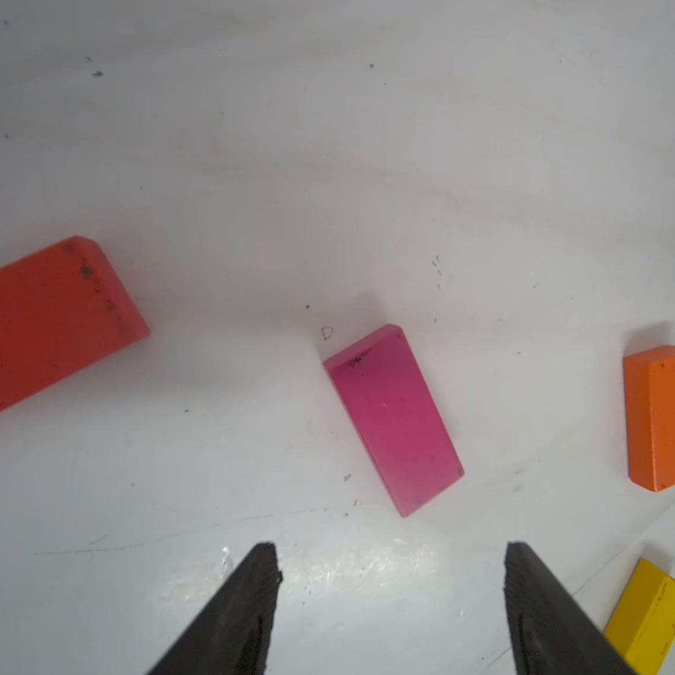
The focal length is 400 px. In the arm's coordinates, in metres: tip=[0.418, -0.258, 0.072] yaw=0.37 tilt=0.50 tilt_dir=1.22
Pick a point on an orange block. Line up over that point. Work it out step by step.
Orange block: pixel (661, 419)
Going straight down, the gripper lands at: (341, 472)
Gap right in the image ~ 0.146 m
Gap up in the image ~ 0.009 m
Image right, in the arm's axes = (cos(yaw), sin(yaw)) = (cos(0.37), sin(0.37)) = (0.932, 0.362)
Image up, in the arm's axes = (-sin(yaw), cos(yaw)) = (-0.362, 0.932)
Move = gap right * image right + gap up * image up = 0.146 * (0.932, 0.362) + 0.009 * (-0.362, 0.932) = (0.133, 0.061) m
Target = tip + move = (0.418, -0.258) + (0.133, 0.061) = (0.551, -0.197) m
Distance to move = sqrt(0.133**2 + 0.061**2) = 0.146 m
Lined up before the move (within 0.02 m)? 0.146 >= 0.02, so no
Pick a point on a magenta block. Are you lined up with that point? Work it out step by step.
Magenta block: pixel (393, 419)
Going straight down, the gripper lands at: (341, 472)
Gap right in the image ~ 0.015 m
Gap up in the image ~ 0.022 m
Image right, in the arm's axes = (cos(yaw), sin(yaw)) = (cos(0.37), sin(0.37)) = (0.932, 0.362)
Image up, in the arm's axes = (-sin(yaw), cos(yaw)) = (-0.362, 0.932)
Move = gap right * image right + gap up * image up = 0.015 * (0.932, 0.362) + 0.022 * (-0.362, 0.932) = (0.006, 0.026) m
Target = tip + move = (0.418, -0.258) + (0.006, 0.026) = (0.424, -0.232) m
Distance to move = sqrt(0.006**2 + 0.026**2) = 0.027 m
Lined up (within 0.02 m)? 0.027 >= 0.02, so no
